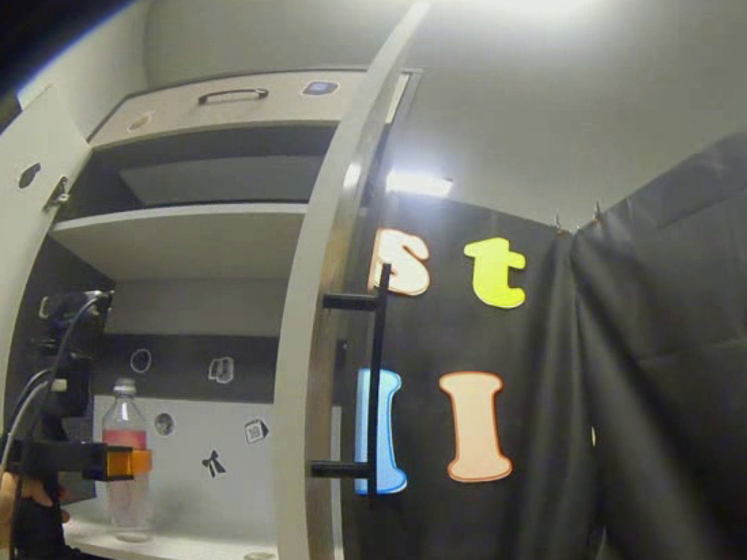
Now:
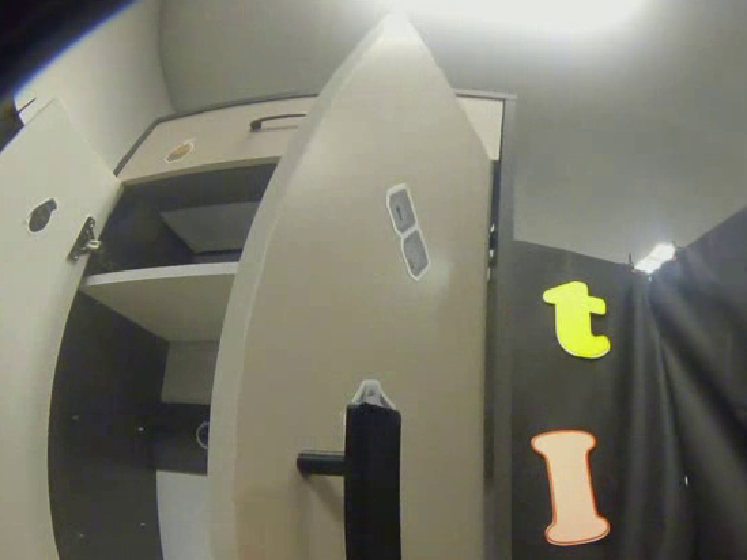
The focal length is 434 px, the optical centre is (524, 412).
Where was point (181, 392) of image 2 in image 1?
[124, 324]
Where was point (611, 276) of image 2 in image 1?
[535, 235]
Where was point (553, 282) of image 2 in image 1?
[475, 237]
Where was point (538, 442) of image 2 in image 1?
[445, 382]
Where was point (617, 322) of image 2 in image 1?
[535, 277]
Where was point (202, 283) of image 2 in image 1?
[147, 225]
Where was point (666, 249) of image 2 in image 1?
[590, 211]
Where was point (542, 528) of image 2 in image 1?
[444, 463]
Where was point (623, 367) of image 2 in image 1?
[538, 318]
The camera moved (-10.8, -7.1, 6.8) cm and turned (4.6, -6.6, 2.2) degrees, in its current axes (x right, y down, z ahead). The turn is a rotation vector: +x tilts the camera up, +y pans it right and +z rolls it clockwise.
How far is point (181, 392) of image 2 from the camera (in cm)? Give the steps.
Same point in image 1: (124, 324)
Lens distortion: too large to triangulate
Depth ≈ 60.0 cm
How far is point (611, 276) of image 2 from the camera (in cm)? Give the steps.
Same point in image 1: (535, 235)
Lens distortion: too large to triangulate
Depth ≈ 125.5 cm
